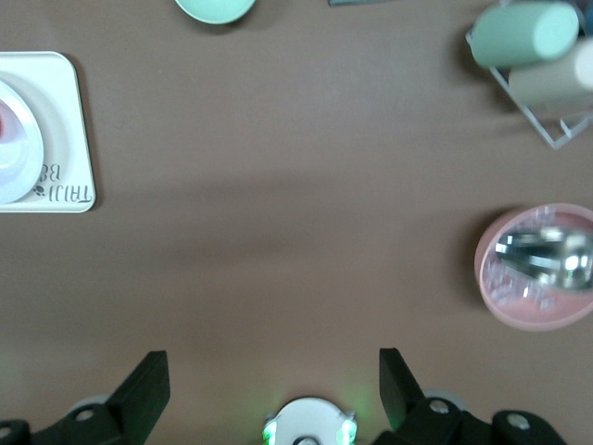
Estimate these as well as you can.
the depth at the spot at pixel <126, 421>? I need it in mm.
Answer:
roughly 112 millimeters
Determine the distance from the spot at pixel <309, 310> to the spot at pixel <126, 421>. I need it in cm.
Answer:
roughly 57.6 centimeters
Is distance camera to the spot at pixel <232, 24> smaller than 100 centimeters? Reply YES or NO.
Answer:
YES
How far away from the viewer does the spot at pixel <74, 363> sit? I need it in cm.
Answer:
roughly 73.7 centimeters
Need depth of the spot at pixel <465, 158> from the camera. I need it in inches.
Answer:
roughly 23.1 inches
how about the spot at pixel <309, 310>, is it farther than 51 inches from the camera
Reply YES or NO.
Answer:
NO
